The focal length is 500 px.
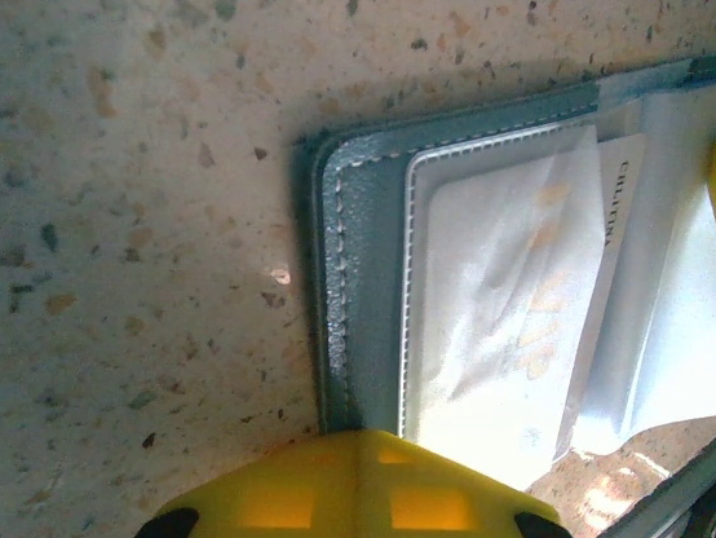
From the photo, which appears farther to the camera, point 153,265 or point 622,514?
point 622,514

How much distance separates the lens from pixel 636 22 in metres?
0.099

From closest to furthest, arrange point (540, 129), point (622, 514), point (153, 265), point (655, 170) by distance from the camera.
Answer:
point (153, 265) < point (540, 129) < point (655, 170) < point (622, 514)

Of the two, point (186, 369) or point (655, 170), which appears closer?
point (186, 369)

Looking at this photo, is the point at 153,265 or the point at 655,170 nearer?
the point at 153,265

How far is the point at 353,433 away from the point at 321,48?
6.0cm

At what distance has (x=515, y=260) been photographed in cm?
9.1

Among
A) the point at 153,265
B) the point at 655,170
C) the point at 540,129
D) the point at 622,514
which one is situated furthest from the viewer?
the point at 622,514

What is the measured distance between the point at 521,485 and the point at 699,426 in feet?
0.541

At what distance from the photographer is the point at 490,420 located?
4.25 inches

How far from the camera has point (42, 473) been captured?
6.2 cm

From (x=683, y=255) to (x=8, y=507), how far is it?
5.70 inches

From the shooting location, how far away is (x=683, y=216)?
121 millimetres

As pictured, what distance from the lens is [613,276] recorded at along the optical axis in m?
0.118

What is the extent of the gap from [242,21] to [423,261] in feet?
0.139

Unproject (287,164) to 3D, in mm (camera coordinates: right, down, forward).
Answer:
(-9, -14, 66)

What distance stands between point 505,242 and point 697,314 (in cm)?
8.8

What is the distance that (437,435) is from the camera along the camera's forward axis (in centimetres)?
9.9

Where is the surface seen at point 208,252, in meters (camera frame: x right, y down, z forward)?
(-0.019, -0.002, 0.064)

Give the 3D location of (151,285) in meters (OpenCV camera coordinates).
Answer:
(-0.025, 0.002, 0.061)

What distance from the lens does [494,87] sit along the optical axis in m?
0.083

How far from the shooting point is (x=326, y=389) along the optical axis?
0.272 feet
